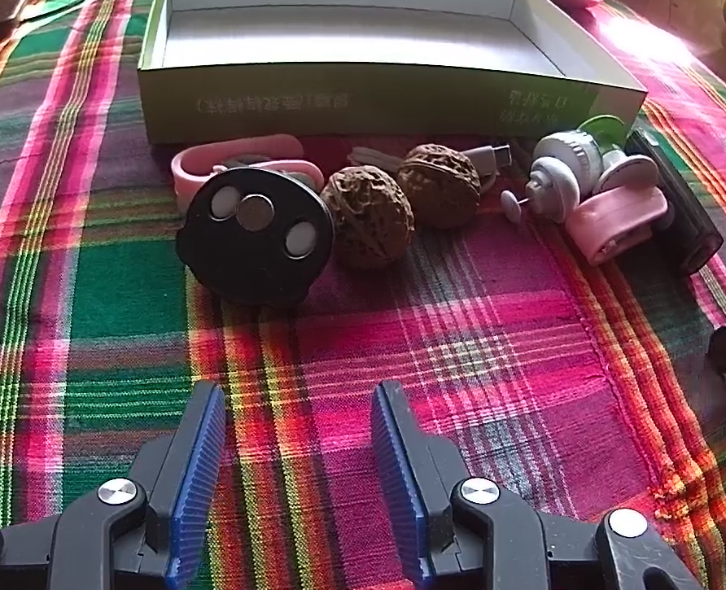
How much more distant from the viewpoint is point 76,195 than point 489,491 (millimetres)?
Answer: 82 mm
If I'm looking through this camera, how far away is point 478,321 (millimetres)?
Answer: 157 mm
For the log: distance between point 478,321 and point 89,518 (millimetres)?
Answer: 124 mm
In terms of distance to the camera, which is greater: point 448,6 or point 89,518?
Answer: point 448,6
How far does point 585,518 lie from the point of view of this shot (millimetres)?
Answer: 121 mm
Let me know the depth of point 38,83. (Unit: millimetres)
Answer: 206 mm
